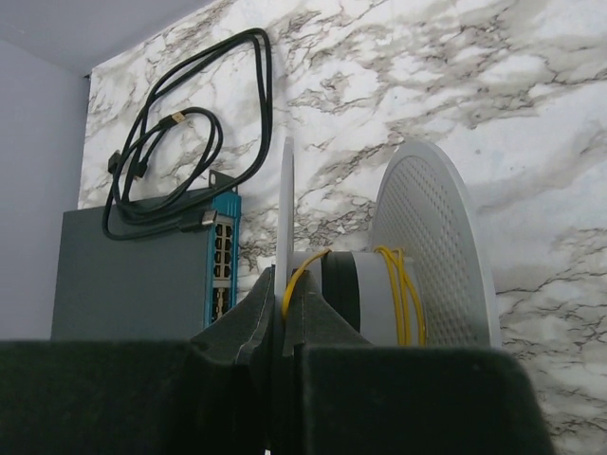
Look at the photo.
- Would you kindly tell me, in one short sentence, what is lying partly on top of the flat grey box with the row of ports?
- A looped black cable is lying partly on top of the box.
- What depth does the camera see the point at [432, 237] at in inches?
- 6.7 in
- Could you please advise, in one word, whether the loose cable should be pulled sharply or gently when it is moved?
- Gently
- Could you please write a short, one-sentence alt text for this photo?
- A dark gripper reaches toward a spool-like object wound with yellow strand on a marbled surface, near a device with ports and a cable.
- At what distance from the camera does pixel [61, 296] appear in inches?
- 19.4 in
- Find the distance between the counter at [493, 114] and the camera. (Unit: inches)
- 11.3 in
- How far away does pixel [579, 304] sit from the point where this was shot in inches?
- 9.7 in
